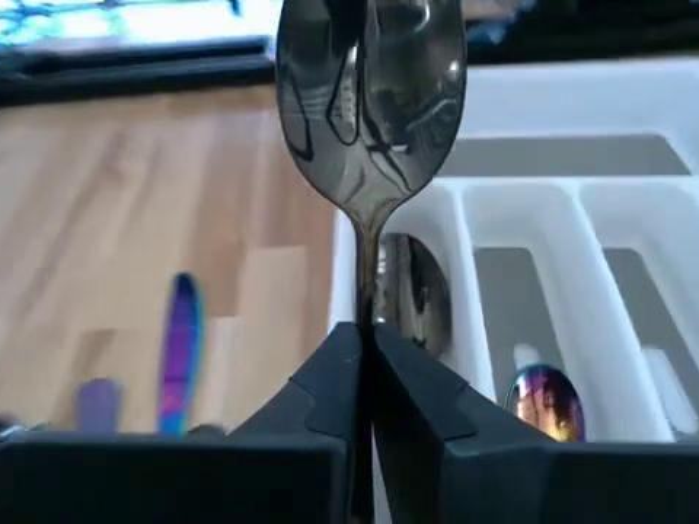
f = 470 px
Relative to the camera, the dark shiny spoon @ (369,88) sits at a depth of 0.094 meters.
Between the spot at (510,56) and the spot at (22,414), the one more in the foreground is the spot at (22,414).
Measured point to point, the dark shiny spoon @ (369,88) and the spot at (469,219) are 0.184 meters apart.
Comparing how far the spot at (510,402) and the spot at (469,219) are from the camera, the nearer is the spot at (510,402).
The estimated depth of the spot at (532,267) from the camera is 0.270 meters.
Of the pair the spot at (481,195) and the spot at (270,106), the one farther out is the spot at (270,106).
